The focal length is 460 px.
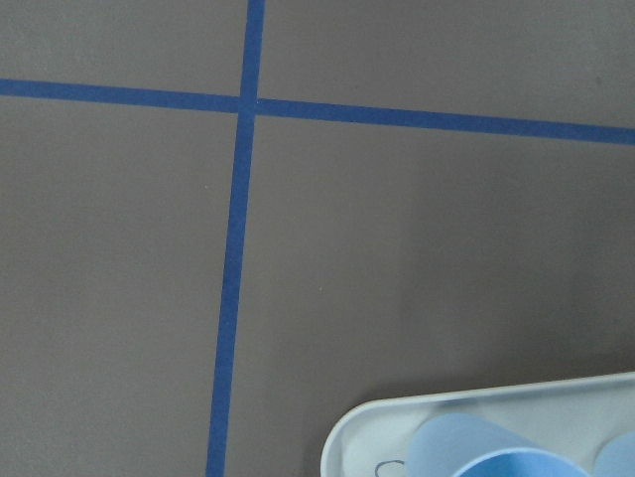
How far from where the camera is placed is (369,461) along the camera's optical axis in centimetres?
25.5

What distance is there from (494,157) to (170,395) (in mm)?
225

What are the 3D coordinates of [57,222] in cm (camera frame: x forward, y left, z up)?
(25.8, 14.6, 1.1)

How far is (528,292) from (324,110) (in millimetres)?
153

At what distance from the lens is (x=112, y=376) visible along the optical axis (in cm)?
25.6

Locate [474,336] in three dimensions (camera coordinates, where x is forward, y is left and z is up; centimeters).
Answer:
(25.8, -8.8, -5.3)

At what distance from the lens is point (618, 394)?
254mm

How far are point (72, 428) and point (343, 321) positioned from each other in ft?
0.53

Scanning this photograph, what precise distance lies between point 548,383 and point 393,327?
0.09m

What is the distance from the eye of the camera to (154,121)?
0.26 metres

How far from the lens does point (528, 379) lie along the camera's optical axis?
25.9 centimetres

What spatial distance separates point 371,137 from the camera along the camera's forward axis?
0.853 ft

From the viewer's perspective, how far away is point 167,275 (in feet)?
0.85

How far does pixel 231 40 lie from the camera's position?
26.1 cm
